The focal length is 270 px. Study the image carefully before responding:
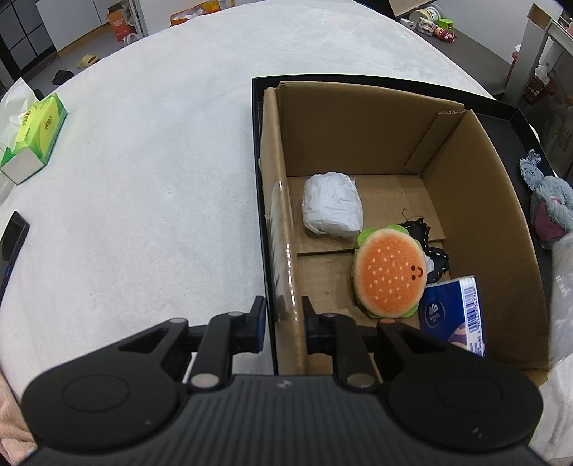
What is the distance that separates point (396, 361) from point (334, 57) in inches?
16.08

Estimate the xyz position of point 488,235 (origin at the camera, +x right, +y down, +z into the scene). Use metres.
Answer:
(0.148, -0.002, 0.150)

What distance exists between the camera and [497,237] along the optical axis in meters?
0.14

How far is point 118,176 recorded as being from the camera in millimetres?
249

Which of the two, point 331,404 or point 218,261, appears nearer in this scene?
point 331,404

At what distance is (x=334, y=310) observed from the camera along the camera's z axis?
0.19 meters

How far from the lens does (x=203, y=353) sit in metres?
0.07

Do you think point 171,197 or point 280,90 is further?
point 171,197

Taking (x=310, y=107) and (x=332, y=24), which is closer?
(x=310, y=107)

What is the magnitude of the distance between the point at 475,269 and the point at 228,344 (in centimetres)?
18.7

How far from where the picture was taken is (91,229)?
223mm

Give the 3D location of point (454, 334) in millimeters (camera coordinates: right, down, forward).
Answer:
(108, 60, 135)

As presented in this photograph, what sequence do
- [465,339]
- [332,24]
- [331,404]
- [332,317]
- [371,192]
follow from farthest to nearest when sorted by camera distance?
1. [332,24]
2. [371,192]
3. [465,339]
4. [332,317]
5. [331,404]

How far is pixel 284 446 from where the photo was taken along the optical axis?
0.04m

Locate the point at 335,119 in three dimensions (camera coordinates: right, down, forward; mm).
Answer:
(36, -80, 166)

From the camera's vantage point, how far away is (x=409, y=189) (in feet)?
0.73

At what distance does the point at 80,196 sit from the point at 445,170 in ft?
1.24

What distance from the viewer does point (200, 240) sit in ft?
0.71

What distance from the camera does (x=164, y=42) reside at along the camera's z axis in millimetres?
372

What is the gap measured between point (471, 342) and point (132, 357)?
0.17m

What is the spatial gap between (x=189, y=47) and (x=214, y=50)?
5.8cm

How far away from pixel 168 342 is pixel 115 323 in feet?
0.53

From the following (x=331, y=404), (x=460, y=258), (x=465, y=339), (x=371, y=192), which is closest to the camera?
(x=331, y=404)
